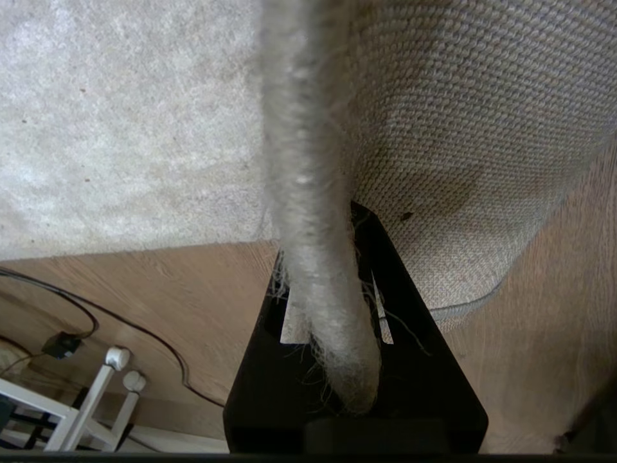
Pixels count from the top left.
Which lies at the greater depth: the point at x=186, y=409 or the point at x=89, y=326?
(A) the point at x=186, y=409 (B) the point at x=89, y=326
A
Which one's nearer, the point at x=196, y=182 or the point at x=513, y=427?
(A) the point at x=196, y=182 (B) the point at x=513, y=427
A
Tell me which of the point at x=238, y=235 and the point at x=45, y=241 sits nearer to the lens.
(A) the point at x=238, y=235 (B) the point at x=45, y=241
A
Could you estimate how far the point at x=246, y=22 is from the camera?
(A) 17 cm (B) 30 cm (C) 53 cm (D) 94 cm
B
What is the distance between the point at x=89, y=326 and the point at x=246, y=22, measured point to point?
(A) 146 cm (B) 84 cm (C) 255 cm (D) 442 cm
B
